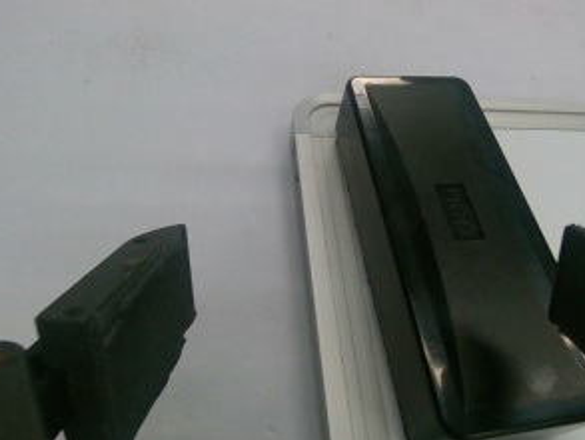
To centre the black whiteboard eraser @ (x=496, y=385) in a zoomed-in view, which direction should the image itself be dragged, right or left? left
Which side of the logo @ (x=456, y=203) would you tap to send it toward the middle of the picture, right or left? right
